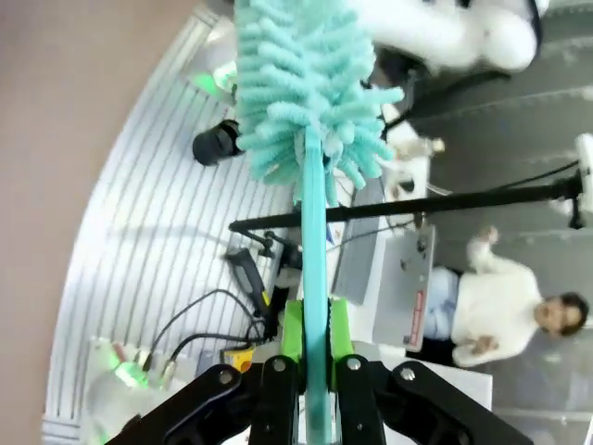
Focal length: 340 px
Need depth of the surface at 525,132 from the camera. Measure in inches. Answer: Its depth is about 82.5 inches.
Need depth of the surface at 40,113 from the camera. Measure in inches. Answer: Its depth is about 14.4 inches.
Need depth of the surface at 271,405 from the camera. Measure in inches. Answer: Its depth is about 3.4 inches.
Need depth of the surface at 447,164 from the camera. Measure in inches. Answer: Its depth is about 99.1 inches.
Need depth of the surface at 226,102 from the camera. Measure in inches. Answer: Its depth is about 30.4 inches.
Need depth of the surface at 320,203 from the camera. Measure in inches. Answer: Its depth is about 5.4 inches.
